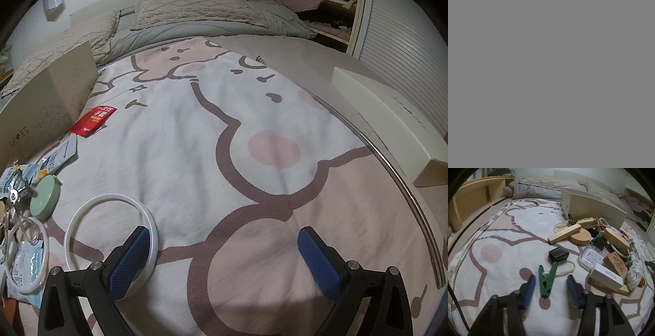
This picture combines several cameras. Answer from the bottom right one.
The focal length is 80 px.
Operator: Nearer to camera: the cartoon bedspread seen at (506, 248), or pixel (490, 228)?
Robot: It looks like the cartoon bedspread seen at (506, 248) is nearer.
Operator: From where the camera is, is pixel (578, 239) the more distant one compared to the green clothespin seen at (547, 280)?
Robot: yes
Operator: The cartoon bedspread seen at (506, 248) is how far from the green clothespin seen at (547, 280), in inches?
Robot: Straight line: 4 inches.
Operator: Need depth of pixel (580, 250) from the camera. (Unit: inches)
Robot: It's about 7 inches away.
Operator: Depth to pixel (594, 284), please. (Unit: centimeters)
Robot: Depth: 12 centimeters.
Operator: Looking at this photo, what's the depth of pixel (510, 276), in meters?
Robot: The depth is 0.12 meters.
